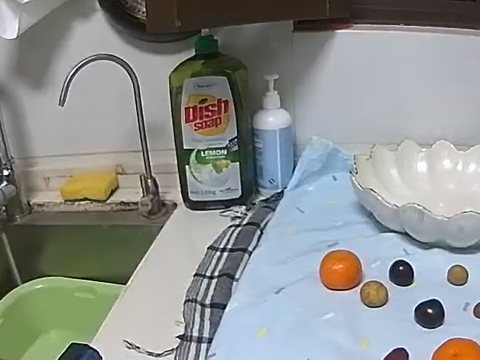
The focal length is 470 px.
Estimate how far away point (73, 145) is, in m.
0.781
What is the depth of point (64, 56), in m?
0.709
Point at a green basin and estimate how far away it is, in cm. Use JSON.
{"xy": [43, 316], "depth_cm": 71.6}
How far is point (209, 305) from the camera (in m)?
0.468
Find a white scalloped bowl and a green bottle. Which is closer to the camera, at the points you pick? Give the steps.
White scalloped bowl: pixel (442, 195), depth ≈ 69.0 cm
Green bottle: pixel (209, 88), depth ≈ 61.4 cm
Compare the depths: 61.4 < 69.0
Closer to the camera: green bottle
